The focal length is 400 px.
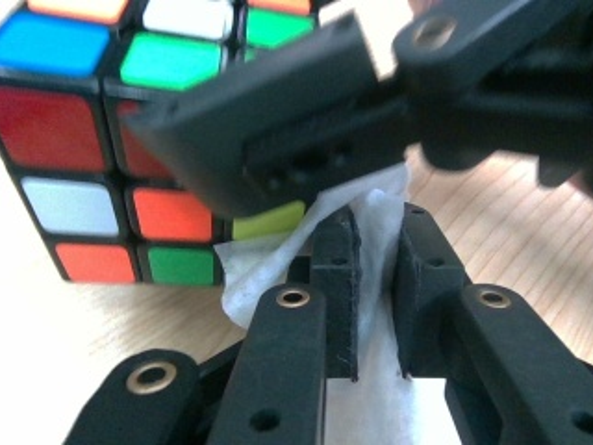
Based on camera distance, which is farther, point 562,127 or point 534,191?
point 534,191

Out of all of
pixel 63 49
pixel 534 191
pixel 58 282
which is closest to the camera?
pixel 63 49

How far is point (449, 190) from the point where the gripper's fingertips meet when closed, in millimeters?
87

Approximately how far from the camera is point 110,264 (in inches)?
3.90

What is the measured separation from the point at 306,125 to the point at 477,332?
4.6 cm

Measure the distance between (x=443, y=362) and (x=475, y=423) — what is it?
0.061 feet

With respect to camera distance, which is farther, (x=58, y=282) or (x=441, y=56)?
(x=58, y=282)

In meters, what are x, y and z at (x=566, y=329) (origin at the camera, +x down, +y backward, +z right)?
(0.040, -0.143, 0.102)

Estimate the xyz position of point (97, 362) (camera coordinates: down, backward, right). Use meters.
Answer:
(0.040, -0.120, -0.057)

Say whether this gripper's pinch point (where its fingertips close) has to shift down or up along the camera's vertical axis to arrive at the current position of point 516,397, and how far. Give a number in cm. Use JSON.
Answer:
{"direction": "down", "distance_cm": 1.7}

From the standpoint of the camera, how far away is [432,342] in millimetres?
85

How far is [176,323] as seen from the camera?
0.13 m

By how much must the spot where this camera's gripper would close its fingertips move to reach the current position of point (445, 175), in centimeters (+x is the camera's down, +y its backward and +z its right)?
(-3.0, -7.2, 5.1)

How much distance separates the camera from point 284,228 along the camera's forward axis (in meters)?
0.10

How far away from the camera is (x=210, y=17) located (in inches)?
2.86

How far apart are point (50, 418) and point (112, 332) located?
0.03 meters

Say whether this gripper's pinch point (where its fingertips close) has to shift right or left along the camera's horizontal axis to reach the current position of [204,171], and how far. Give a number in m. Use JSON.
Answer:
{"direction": "left", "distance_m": 0.032}

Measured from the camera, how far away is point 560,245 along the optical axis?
0.17m

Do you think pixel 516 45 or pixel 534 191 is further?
pixel 534 191

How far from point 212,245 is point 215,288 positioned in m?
0.04

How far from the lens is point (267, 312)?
7.5 centimetres

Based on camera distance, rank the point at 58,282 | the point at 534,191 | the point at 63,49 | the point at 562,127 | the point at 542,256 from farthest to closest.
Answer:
the point at 534,191
the point at 542,256
the point at 58,282
the point at 63,49
the point at 562,127

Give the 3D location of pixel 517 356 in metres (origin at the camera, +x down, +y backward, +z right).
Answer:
(0.021, -0.059, 0.034)

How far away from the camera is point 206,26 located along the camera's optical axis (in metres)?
0.07

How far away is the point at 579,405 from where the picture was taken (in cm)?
5.0

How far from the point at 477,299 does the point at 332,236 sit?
0.110ft

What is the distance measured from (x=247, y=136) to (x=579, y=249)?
0.18m
